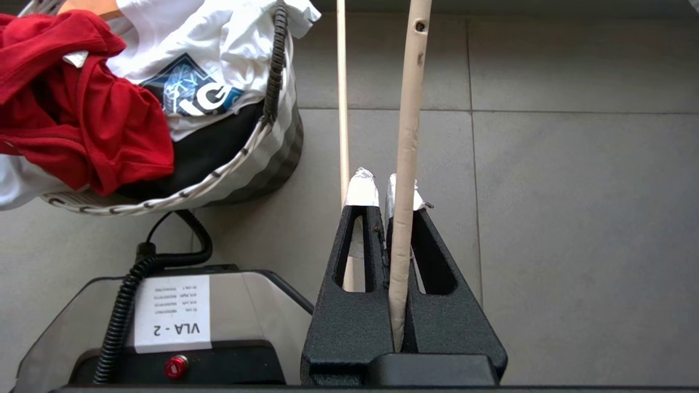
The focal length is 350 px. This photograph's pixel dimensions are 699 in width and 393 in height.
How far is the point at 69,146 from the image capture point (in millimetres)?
348

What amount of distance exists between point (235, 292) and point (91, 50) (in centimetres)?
32.1

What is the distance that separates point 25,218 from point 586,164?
1189 millimetres

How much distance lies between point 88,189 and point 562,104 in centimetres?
88.5

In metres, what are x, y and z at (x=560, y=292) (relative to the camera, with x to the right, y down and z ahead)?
(0.422, 0.194, 0.725)

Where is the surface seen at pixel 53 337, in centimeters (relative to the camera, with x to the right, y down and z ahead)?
(-39.8, 18.5, 46.7)

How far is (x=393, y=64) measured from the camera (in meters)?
0.784

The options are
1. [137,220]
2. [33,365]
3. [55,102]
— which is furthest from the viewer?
[137,220]

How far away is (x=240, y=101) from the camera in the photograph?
42.9 cm

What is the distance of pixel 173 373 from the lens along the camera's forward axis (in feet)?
1.493

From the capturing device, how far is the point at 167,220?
0.737 meters

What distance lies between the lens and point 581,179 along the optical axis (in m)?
0.764

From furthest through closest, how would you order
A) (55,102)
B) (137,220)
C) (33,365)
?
(137,220) → (33,365) → (55,102)

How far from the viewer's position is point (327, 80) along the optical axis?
0.786 m

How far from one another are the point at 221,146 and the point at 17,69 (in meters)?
0.191

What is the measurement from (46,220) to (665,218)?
1.300 m

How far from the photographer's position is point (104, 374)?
44.4cm

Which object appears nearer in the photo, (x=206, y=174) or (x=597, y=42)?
(x=206, y=174)

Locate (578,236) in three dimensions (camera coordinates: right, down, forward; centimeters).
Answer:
(47.0, 8.2, 74.5)

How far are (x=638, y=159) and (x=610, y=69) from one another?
213 millimetres

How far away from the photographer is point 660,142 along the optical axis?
0.783 metres

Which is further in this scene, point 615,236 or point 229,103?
point 615,236

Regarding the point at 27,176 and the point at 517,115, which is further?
the point at 517,115
